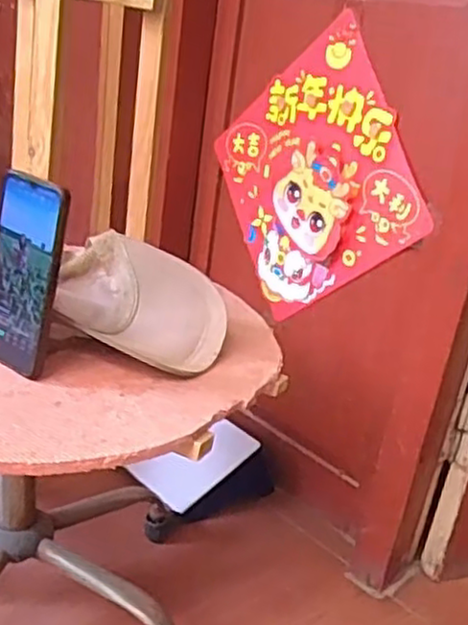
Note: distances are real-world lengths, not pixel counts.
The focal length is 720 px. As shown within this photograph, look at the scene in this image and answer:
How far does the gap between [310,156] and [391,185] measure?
142 mm

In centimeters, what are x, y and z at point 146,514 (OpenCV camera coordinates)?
(-13.3, 30.5, 105.4)

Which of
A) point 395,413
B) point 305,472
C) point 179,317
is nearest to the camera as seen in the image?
point 179,317

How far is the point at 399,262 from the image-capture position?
38.79 inches

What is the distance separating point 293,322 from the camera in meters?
1.151

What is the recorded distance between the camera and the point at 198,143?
1225 mm

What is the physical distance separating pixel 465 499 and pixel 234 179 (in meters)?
0.615

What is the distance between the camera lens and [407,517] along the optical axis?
947mm

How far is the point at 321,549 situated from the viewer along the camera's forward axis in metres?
1.082

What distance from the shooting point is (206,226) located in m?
1.259

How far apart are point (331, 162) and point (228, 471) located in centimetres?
48.0

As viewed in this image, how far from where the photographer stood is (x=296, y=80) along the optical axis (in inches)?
42.63

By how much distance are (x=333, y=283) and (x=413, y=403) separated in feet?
0.804

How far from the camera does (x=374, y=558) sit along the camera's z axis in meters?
0.985

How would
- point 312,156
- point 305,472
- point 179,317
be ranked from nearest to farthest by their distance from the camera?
1. point 179,317
2. point 312,156
3. point 305,472

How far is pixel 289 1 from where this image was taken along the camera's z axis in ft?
3.529

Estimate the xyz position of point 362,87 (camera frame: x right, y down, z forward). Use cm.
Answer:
(16.9, -29.4, 100.4)

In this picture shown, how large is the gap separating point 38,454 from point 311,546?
26.73 inches

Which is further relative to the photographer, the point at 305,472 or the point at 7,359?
the point at 305,472

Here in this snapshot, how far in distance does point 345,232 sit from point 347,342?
0.160 m

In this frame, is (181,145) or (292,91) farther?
(181,145)

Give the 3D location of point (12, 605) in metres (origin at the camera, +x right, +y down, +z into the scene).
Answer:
(-0.285, 0.377, 0.878)
